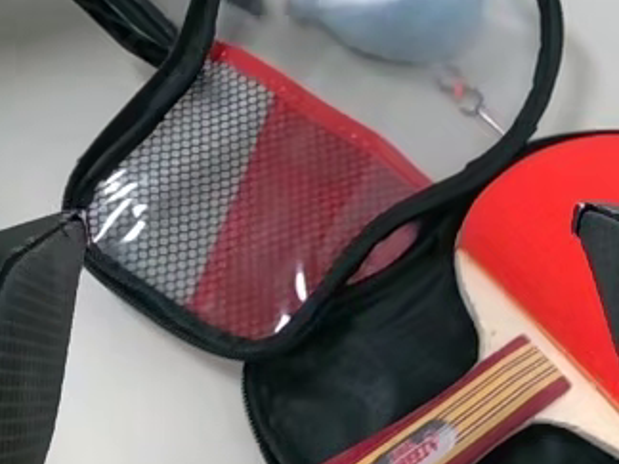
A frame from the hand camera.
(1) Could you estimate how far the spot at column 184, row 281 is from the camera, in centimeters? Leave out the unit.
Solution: 30.4
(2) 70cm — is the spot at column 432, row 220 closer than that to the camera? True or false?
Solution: True.
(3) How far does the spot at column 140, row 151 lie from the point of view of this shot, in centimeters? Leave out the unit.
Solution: 33.0
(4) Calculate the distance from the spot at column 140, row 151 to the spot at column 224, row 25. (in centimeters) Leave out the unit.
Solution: 10.0
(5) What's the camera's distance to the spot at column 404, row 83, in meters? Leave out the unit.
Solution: 0.376
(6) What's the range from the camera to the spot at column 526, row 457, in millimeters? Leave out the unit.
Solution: 272
